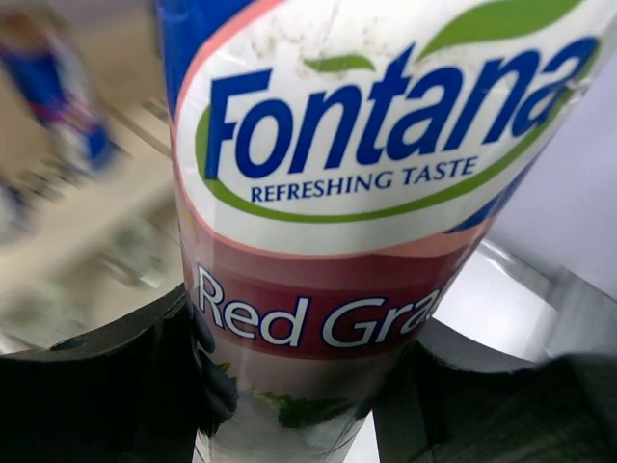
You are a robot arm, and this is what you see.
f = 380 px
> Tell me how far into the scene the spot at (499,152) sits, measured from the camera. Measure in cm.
~5.0 centimeters.
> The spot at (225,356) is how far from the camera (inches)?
~3.1 inches.
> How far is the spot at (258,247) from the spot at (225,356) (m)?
~0.033 meters.
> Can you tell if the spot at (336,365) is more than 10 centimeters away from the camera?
No.
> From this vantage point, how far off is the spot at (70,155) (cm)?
~32.3 centimeters.
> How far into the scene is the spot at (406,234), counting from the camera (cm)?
~5.6 centimeters.
